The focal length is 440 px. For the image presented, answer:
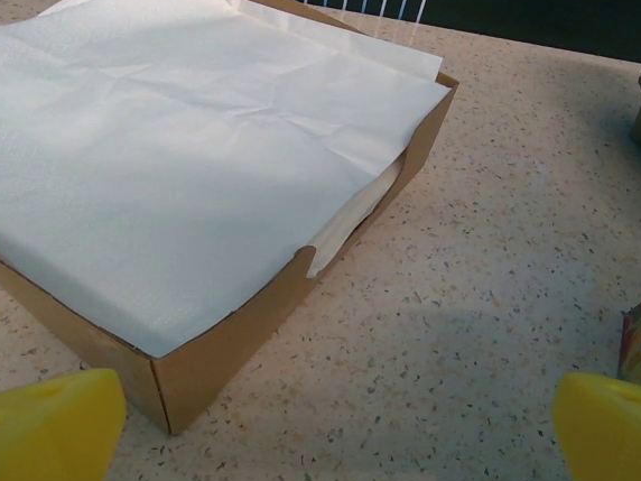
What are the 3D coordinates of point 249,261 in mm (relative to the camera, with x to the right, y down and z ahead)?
(-24, 7, 147)

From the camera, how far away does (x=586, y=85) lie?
0.393m

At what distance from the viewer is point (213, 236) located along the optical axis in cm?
15.2

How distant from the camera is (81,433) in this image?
0.082 meters

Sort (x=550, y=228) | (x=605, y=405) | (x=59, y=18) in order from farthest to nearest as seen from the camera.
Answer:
(x=550, y=228), (x=59, y=18), (x=605, y=405)

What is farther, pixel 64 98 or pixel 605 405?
pixel 64 98

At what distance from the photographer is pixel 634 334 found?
0.655ft

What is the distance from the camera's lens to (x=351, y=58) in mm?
244

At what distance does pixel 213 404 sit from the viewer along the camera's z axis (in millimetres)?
159

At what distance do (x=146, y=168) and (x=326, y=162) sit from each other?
0.073 metres

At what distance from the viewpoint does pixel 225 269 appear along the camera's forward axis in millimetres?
143

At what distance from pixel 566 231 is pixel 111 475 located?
254mm

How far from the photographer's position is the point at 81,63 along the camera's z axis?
20.6cm

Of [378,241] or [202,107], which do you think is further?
[378,241]

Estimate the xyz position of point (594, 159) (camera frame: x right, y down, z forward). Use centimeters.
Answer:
(20.0, -5.9, 31.1)

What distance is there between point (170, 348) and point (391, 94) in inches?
6.54

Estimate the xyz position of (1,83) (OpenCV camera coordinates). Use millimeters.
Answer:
(-134, -66, 183)

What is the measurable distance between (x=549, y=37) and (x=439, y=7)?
4.83 inches

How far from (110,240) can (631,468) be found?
145 mm

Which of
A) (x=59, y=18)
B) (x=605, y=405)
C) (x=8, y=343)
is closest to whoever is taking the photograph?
(x=605, y=405)

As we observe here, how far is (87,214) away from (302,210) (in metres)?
0.075

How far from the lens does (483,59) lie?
390mm

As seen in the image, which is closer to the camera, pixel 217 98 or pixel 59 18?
pixel 217 98
